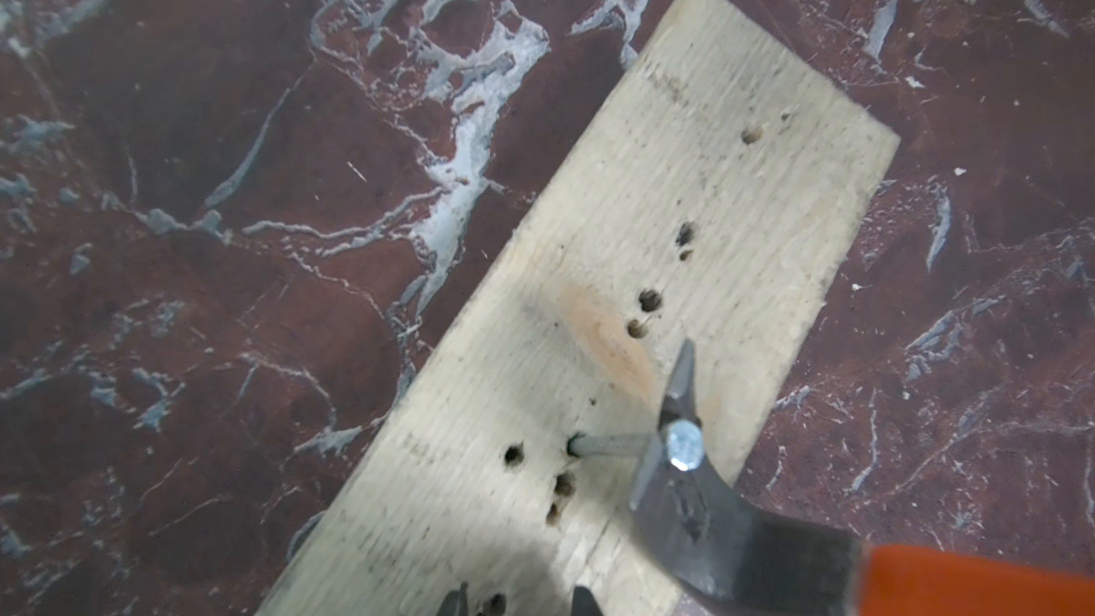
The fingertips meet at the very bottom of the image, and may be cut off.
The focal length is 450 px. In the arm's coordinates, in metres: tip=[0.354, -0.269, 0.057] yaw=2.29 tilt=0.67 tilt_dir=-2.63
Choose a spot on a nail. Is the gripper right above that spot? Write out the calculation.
Nail: at (612, 445)
Where the gripper would land: (513, 596)
Error right in the picture ≈ 0.023 m
Error up in the picture ≈ 0.032 m
Picture right, in the arm's axes = (cos(yaw), sin(yaw)) = (cos(2.29), sin(2.29)) = (-0.659, 0.752)
Picture up, in the arm's axes = (-sin(yaw), cos(yaw)) = (-0.752, -0.659)
Move = error right × picture right + error up × picture up = 0.023 × (-0.659, 0.752) + 0.032 × (-0.752, -0.659) = (-0.039, -0.004) m
New position = tip + move = (0.354, -0.269) + (-0.039, -0.004) = (0.315, -0.273) m
Length of the move = √((-0.039)² + (-0.004)²) = 0.039 m
Lined up (within 0.02 m)? 0.039 ≥ 0.02, so no
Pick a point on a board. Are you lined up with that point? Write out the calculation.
Board: at (675, 181)
Where the gripper would land: (513, 596)
Error right in the picture ≈ 0.045 m
Error up in the picture ≈ 0.098 m
Picture right, in the arm's axes = (cos(yaw), sin(yaw)) = (cos(2.29), sin(2.29)) = (-0.659, 0.752)
Picture up, in the arm's axes = (-sin(yaw), cos(yaw)) = (-0.752, -0.659)
Move = error right × picture right + error up × picture up = 0.045 × (-0.659, 0.752) + 0.098 × (-0.752, -0.659) = (-0.103, -0.031) m
New position = tip + move = (0.354, -0.269) + (-0.103, -0.031) = (0.251, -0.300) m
Length of the move = √((-0.103)² + (-0.031)²) = 0.108 m
Lined up (within 0.02 m)? 0.108 ≥ 0.02, so no
